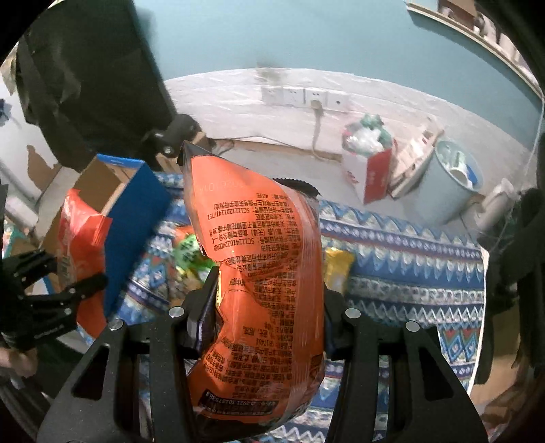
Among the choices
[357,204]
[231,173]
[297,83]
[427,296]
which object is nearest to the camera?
[231,173]

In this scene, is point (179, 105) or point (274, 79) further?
point (179, 105)

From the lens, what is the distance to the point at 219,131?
0.984 meters

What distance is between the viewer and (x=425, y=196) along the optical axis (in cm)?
62.0

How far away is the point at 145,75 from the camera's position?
657 mm

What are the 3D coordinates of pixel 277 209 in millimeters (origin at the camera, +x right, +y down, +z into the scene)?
(5, -4, 84)

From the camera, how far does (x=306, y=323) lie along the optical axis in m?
0.074

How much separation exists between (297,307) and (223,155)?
1.019m

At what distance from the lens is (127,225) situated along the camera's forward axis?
30.3 centimetres

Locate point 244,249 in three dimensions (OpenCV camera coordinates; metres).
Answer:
(-0.007, 0.010, 0.075)

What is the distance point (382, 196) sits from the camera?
72.5cm

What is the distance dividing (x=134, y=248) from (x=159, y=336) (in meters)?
0.335

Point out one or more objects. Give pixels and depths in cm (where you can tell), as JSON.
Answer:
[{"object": "patterned blue tablecloth", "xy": [409, 273], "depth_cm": 26.1}, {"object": "pale blue bin", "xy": [452, 183]}, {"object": "red-and-white bag", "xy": [368, 164], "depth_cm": 56.5}, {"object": "orange chip bag", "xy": [266, 289], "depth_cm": 7.4}, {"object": "box", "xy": [136, 204], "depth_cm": 31.2}]

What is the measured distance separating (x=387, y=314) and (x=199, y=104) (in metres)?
1.044

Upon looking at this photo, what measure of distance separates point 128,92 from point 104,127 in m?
0.183

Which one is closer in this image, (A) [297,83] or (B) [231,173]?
(B) [231,173]

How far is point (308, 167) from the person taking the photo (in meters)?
0.883

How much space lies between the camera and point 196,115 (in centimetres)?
92.5
